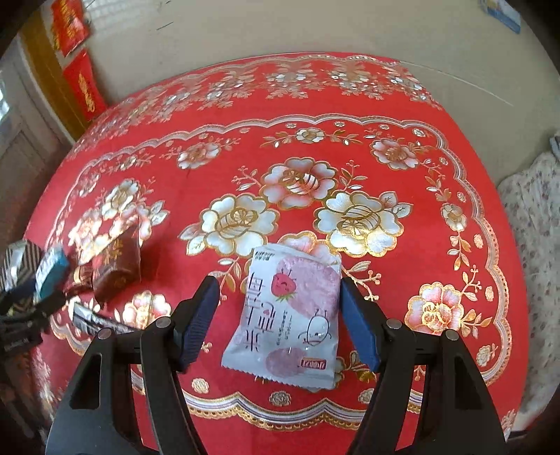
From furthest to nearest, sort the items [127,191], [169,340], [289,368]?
[127,191] > [289,368] > [169,340]

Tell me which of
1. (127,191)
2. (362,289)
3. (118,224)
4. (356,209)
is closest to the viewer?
(362,289)

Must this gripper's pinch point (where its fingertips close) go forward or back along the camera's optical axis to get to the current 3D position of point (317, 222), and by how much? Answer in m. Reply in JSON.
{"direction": "forward", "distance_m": 0.019}

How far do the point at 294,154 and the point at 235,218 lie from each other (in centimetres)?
7.9

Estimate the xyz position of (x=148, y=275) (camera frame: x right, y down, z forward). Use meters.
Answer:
(-0.100, 0.037, 0.145)

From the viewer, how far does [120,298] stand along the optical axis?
0.451 ft

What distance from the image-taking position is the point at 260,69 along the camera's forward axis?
1.042 feet

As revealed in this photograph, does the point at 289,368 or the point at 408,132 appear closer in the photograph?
the point at 289,368

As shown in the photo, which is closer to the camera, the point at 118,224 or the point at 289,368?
the point at 289,368

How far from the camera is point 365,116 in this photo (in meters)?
0.206

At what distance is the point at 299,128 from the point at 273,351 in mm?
200

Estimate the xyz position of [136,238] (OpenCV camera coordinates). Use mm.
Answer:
(-107, 7, 139)

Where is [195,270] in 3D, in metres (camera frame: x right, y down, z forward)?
(-0.057, 0.029, 0.143)

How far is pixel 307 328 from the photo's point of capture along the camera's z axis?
0.103m

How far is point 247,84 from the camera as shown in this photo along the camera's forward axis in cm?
28.4

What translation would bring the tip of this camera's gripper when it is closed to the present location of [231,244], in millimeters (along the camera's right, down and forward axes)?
(-33, -26, 19)

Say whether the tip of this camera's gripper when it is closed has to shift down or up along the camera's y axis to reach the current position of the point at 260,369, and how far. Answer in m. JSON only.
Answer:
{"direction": "down", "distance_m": 0.039}

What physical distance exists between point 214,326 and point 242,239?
0.204 ft

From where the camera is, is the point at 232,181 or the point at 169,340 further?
the point at 232,181

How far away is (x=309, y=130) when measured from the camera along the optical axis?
0.201 meters

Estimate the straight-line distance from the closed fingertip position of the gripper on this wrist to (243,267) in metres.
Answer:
0.028

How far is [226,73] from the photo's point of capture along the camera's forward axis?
333 millimetres

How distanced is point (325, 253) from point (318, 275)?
0.026 metres

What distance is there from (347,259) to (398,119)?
0.188 metres

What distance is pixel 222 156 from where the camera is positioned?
7.78 inches

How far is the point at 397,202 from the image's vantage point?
0.482 feet

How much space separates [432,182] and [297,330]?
0.538 ft
